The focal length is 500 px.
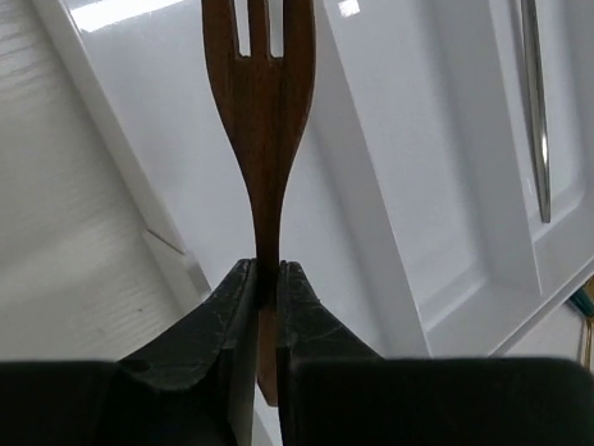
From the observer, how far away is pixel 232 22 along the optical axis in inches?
4.10

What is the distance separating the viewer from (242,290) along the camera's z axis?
11.4 centimetres

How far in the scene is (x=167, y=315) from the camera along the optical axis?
0.625ft

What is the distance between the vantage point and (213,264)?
19.2 cm

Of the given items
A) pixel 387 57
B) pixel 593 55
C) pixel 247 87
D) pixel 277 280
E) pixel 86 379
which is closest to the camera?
pixel 86 379

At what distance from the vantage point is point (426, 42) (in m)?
0.228

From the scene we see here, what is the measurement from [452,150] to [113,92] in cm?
16.5

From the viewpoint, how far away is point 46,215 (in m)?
0.161

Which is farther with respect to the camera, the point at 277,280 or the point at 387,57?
the point at 387,57

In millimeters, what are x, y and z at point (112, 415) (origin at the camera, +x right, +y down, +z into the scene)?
(-14, 14, 37)

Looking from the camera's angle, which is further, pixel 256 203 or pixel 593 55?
pixel 593 55

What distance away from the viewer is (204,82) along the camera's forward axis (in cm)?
17.6

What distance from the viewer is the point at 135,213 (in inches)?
6.91

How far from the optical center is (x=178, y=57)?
17.0cm

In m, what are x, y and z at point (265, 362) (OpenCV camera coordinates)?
(-0.008, 0.037, 0.134)

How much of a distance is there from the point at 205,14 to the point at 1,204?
0.313 ft

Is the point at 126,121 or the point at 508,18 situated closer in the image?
the point at 126,121

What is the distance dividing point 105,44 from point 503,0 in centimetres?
19.8

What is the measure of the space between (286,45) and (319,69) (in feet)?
0.324

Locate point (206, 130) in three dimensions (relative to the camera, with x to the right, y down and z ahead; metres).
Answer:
(-0.033, -0.034, 0.180)

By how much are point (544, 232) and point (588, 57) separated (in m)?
0.104

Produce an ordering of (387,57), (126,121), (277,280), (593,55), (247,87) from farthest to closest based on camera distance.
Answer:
(593,55) → (387,57) → (126,121) → (277,280) → (247,87)

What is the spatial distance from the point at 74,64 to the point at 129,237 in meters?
0.060
